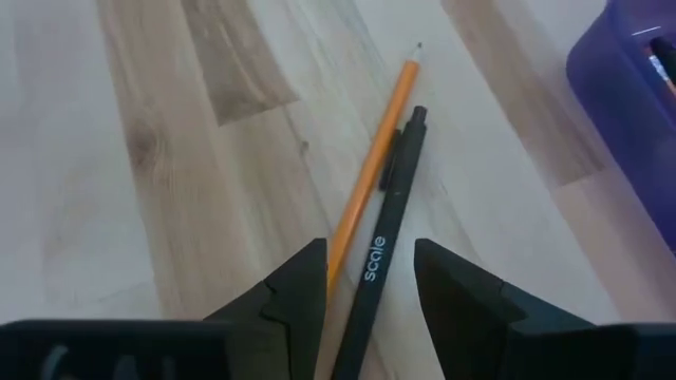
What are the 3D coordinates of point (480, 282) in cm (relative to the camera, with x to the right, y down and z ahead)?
(3.0, 1.9, 7.4)

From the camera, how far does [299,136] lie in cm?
16.2

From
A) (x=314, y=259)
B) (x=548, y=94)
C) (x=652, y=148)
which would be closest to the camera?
(x=314, y=259)

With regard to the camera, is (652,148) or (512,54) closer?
(652,148)

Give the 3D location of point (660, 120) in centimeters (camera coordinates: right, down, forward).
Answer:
(12.1, -2.7, 12.8)

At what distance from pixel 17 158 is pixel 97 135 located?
37mm

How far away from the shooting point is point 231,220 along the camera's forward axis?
15.1cm

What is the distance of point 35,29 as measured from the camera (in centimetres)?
18.2

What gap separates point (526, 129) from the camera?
16.3 cm

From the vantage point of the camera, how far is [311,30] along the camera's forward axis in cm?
18.0

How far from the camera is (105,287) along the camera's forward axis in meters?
0.143

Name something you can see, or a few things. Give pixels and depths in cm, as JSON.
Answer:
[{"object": "black pen", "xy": [378, 264], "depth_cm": 13.7}, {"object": "orange pencil", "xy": [370, 169], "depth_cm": 15.3}]

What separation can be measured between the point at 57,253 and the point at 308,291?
5.41 inches

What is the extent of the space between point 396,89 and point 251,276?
109mm

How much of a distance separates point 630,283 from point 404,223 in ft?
0.317

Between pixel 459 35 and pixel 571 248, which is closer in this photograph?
pixel 571 248

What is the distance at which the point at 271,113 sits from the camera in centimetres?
16.6

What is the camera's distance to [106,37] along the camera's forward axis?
0.180 metres
